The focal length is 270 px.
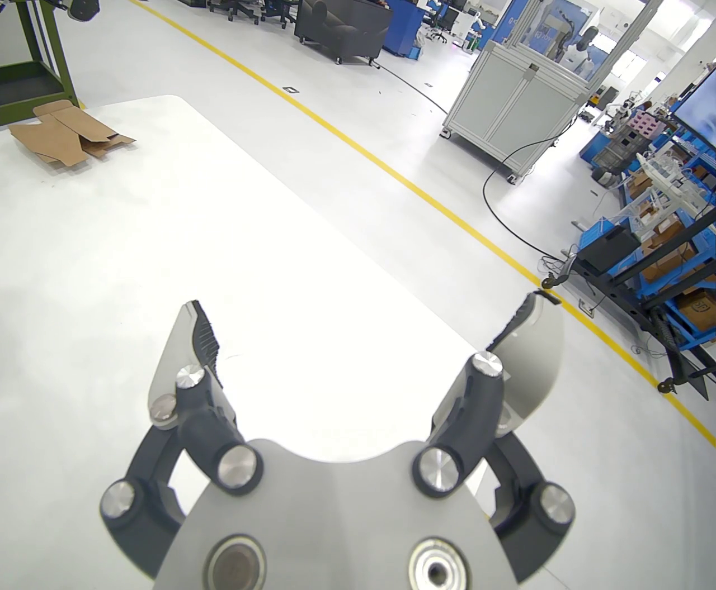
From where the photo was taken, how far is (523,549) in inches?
2.16

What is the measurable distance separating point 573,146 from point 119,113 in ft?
22.580

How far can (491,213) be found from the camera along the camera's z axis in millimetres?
2144

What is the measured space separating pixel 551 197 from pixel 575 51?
53.42 inches

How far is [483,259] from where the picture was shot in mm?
1731

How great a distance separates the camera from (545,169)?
10.971 ft

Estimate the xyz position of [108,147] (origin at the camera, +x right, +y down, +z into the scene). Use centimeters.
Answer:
(-44.4, -26.5, 49.2)

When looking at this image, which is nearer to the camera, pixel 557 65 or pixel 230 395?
pixel 230 395

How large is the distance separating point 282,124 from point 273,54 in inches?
61.85

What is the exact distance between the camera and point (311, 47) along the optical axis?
132.33 inches

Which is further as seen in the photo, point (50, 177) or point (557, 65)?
point (557, 65)

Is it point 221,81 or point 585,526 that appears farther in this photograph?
point 221,81

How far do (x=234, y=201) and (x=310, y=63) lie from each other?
3430mm

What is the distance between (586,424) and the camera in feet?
3.928

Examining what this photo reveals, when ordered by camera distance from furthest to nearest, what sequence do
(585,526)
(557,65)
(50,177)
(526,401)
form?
(557,65), (585,526), (50,177), (526,401)

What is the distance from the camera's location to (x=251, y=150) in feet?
5.611

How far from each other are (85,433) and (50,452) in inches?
1.40

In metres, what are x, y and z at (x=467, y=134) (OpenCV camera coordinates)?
(1.295, -1.554, 2.662)

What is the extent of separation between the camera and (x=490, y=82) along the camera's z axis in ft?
7.717

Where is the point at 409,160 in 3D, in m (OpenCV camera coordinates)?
(0.567, -1.072, 2.250)

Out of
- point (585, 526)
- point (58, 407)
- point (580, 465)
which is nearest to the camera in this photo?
point (58, 407)

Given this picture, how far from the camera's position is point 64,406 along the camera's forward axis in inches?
11.00

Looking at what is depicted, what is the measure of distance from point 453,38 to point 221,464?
846.7cm
